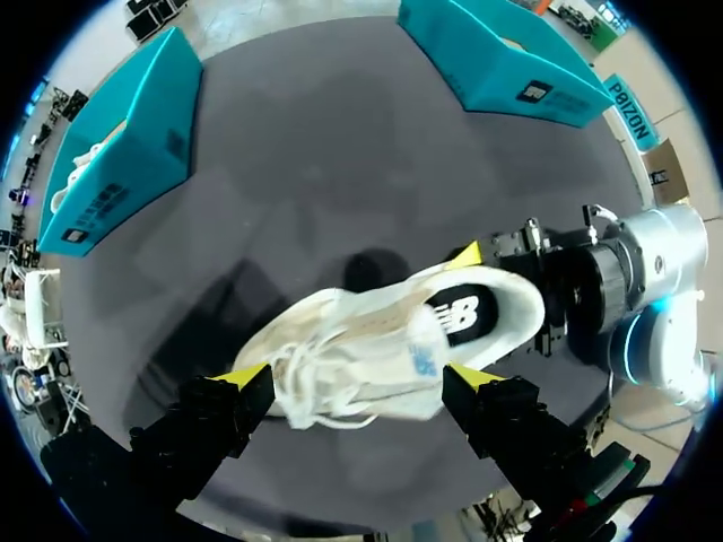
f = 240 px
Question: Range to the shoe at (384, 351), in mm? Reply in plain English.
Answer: The shoe at (384, 351) has a depth from the camera of 150 mm.

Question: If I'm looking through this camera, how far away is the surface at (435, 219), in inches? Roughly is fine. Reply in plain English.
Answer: The depth of the surface at (435, 219) is 10 in.

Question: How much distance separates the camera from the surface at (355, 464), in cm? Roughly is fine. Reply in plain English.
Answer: The surface at (355, 464) sits 24 cm from the camera.

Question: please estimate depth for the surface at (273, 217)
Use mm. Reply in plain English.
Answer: Measured from the camera, the surface at (273, 217) is 251 mm away.

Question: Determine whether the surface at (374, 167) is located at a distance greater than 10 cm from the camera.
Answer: Yes

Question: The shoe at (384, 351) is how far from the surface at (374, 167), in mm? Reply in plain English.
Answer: In the real scene, the surface at (374, 167) and the shoe at (384, 351) are separated by 205 mm, point to point.

